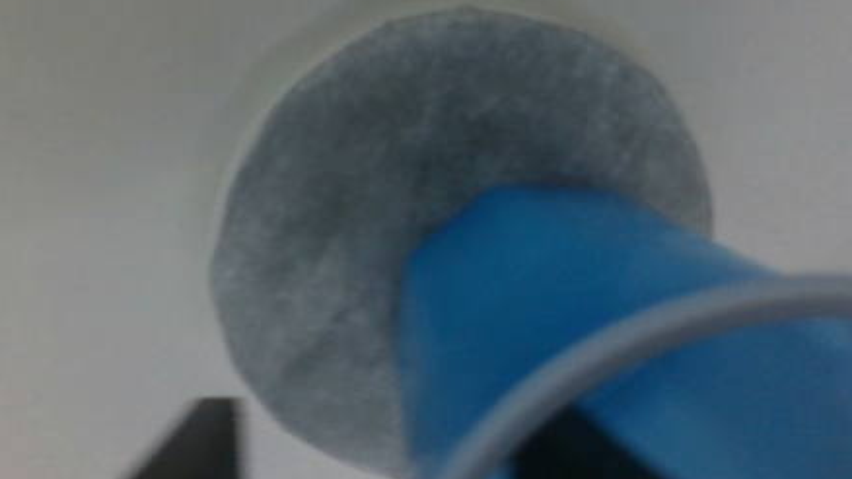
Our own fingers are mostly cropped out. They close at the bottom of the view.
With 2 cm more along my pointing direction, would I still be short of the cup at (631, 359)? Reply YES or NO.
YES.
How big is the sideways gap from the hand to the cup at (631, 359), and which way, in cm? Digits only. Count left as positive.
-4.8
